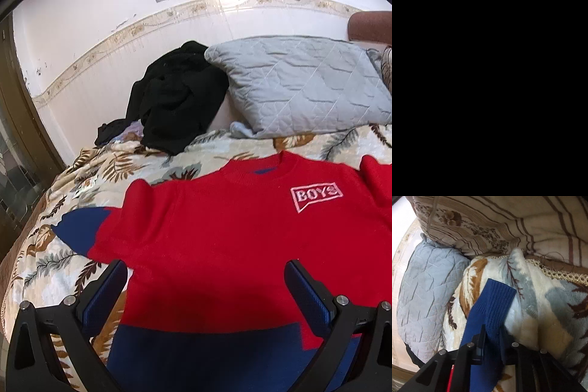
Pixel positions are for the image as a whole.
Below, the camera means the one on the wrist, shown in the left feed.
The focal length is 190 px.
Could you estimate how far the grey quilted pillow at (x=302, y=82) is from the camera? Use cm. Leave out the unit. 35.2
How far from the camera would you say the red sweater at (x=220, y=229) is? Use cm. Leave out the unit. 25.1
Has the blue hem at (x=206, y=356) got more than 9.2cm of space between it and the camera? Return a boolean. true
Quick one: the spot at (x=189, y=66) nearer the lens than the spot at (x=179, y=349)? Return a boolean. false
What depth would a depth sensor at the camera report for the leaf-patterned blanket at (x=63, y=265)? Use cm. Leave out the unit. 28.2
